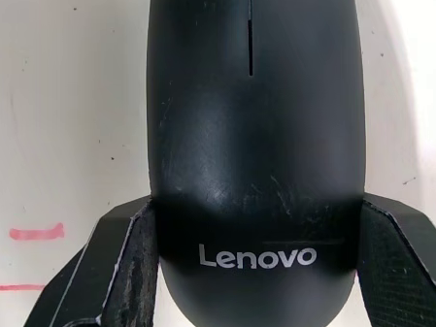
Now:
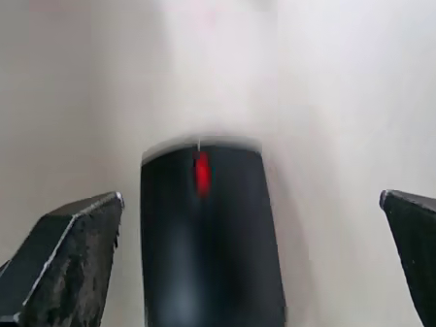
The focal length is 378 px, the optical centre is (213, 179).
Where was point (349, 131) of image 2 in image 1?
out of view
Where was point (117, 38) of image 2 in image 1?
out of view
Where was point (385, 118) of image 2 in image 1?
out of view
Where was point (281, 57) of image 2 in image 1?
out of view
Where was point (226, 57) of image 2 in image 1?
out of view
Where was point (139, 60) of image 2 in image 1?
out of view
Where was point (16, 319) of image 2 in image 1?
on the gripper
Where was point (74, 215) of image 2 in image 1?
on the gripper
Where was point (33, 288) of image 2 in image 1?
on the gripper
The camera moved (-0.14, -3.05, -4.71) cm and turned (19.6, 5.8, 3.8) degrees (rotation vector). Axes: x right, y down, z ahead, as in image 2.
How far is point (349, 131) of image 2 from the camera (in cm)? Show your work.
In image 1: out of view, so can't triangulate
Depth ≈ 18.9 cm
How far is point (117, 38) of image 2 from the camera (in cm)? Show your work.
In image 1: out of view, so can't triangulate
Depth ≈ 20.2 cm
